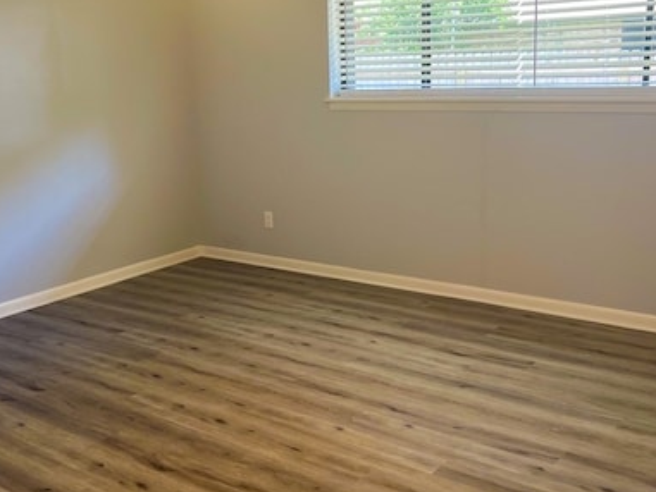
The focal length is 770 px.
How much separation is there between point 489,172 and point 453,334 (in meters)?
0.95

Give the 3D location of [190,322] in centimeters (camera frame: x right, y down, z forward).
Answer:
(-76, 42, 419)

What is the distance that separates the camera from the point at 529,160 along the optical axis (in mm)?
4112

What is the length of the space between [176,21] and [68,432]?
3.18 m

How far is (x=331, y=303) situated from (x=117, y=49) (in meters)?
2.12

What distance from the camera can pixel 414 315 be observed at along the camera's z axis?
4.22 meters

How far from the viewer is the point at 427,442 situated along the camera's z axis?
112 inches

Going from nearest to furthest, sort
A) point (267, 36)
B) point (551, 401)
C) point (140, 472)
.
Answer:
point (140, 472) → point (551, 401) → point (267, 36)

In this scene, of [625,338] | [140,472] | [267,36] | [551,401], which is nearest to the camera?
[140,472]

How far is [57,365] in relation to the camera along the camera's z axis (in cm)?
362

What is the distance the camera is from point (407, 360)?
3.60 m

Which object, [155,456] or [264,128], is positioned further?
[264,128]

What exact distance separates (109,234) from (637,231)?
10.3 ft

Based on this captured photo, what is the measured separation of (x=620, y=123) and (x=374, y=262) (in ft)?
5.46

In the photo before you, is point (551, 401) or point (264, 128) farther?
point (264, 128)

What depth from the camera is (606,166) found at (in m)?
3.90

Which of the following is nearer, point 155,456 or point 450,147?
point 155,456

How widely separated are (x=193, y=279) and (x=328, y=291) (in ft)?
3.10

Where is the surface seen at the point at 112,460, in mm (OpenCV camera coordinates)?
(-781, 776, 2750)

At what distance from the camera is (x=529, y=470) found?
265 cm

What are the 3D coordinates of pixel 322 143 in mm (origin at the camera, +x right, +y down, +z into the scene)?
(-36, -648, 4850)

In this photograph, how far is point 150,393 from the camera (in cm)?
330

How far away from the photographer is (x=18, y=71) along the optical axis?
4.26m
